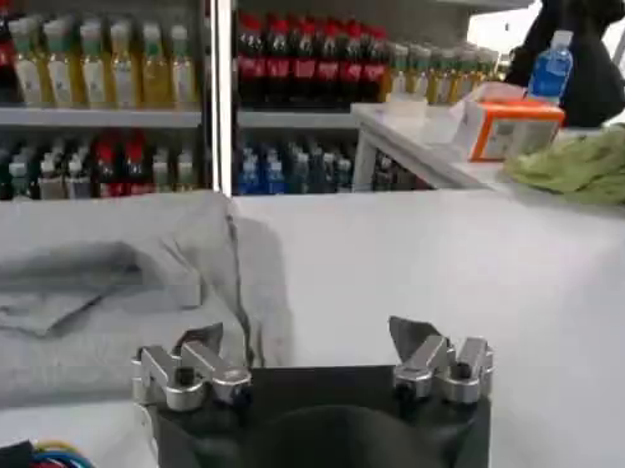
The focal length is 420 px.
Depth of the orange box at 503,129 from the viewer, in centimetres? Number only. 69.4
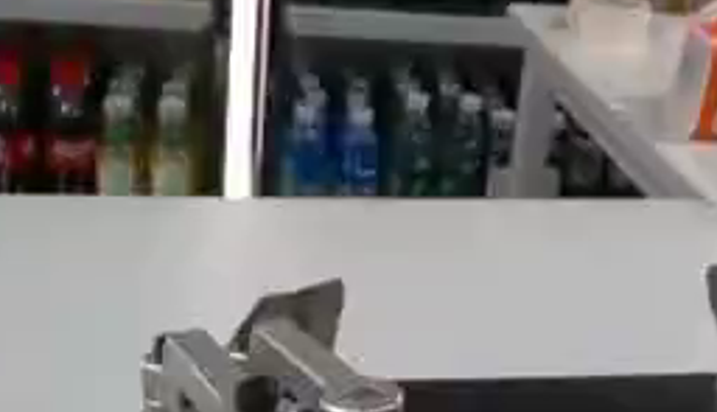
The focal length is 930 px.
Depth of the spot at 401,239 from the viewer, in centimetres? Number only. 55.9
